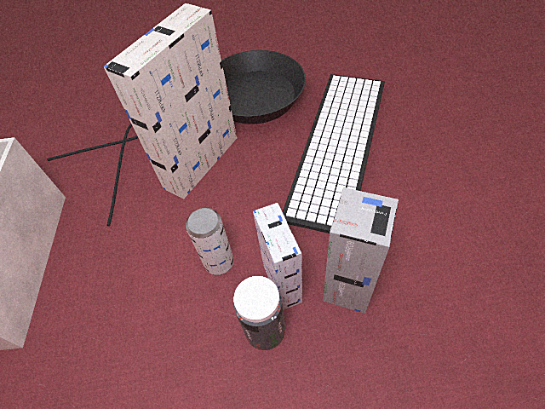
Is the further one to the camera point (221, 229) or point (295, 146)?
point (295, 146)

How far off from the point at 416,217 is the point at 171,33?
516mm

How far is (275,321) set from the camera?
504mm

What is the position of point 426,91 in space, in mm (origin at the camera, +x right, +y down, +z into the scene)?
(357, -262, 899)

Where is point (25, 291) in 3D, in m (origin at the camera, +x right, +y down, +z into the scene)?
(-0.407, 0.143, 0.636)

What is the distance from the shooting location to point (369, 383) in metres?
0.55

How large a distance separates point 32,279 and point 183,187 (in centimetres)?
29.8

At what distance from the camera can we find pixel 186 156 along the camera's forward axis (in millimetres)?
716

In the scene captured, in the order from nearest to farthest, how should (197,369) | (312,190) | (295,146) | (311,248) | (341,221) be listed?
(341,221) → (197,369) → (311,248) → (312,190) → (295,146)

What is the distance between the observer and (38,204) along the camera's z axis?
698mm

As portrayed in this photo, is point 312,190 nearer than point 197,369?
No

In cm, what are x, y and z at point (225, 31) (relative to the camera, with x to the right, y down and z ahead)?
(-13.5, -49.4, 110.4)

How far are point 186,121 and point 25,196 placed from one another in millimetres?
303

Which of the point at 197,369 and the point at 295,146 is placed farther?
the point at 295,146

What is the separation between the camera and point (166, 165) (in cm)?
69.0

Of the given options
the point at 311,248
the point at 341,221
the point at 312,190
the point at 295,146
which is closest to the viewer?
the point at 341,221

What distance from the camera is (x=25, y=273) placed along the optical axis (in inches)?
25.24

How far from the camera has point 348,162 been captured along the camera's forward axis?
769mm

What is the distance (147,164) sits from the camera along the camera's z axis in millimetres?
828

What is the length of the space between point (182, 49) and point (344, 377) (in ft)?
1.80

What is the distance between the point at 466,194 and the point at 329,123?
1.002 ft

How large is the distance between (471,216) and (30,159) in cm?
79.5

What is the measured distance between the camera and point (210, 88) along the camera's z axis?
27.52 inches
